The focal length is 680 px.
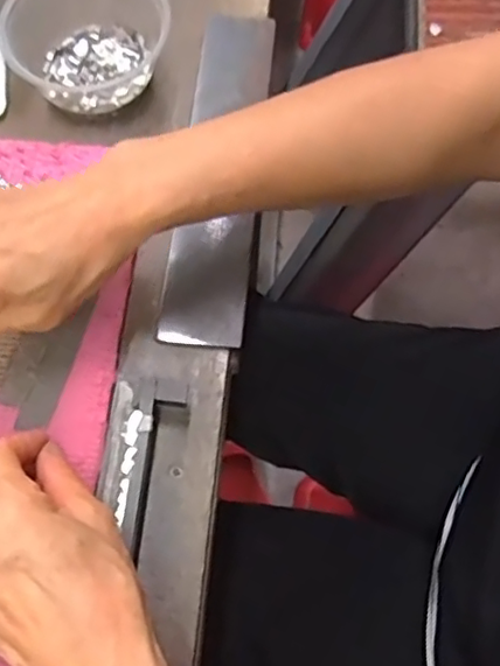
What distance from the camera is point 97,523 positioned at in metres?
0.302

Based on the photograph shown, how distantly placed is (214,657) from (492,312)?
2.826 ft

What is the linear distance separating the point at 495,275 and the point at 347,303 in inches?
19.24

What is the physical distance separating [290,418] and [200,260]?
0.627 feet

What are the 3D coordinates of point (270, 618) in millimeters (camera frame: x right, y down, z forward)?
(15, 235, 568)

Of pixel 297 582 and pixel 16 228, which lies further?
pixel 297 582

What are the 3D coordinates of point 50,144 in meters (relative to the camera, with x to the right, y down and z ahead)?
(-0.129, -0.123, 0.427)

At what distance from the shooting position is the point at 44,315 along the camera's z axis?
0.328 m

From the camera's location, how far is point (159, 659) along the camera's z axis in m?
0.276

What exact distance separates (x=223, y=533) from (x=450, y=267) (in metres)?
0.745

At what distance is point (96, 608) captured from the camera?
0.889ft

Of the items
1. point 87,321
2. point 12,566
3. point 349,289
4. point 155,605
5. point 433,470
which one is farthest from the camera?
point 349,289

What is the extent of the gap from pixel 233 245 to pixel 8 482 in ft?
0.649

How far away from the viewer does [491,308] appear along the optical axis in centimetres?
121.9

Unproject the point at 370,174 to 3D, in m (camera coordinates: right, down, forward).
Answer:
(0.061, -0.081, 0.354)

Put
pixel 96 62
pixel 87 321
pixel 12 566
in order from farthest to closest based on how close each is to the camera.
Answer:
pixel 96 62 → pixel 87 321 → pixel 12 566

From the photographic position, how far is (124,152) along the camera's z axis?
33.1 centimetres

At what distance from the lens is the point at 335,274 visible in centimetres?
78.3

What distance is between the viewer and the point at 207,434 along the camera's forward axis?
37.8 cm

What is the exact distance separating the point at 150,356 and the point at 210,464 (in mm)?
72

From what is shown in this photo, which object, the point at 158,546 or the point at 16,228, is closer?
the point at 16,228

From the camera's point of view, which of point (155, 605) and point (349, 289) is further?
point (349, 289)

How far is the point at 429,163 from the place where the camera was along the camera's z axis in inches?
14.05
